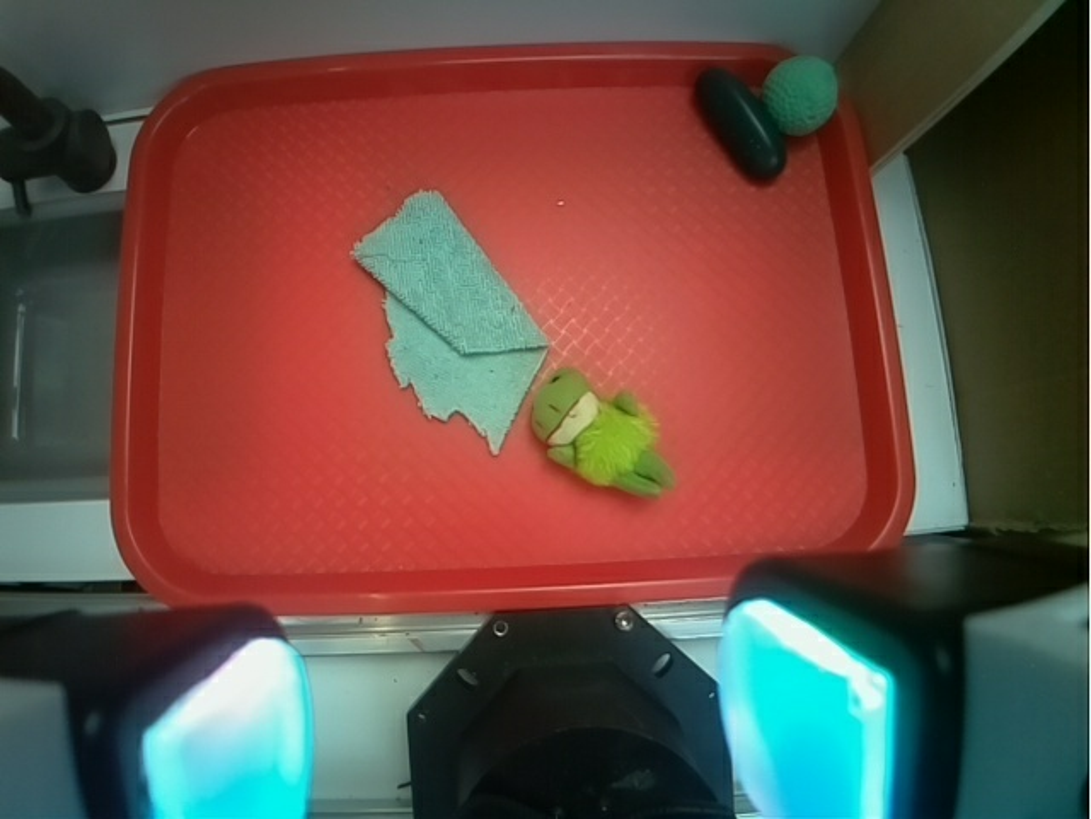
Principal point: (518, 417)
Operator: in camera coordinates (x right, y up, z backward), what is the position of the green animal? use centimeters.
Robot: [4.0, -1.0, -26.1]
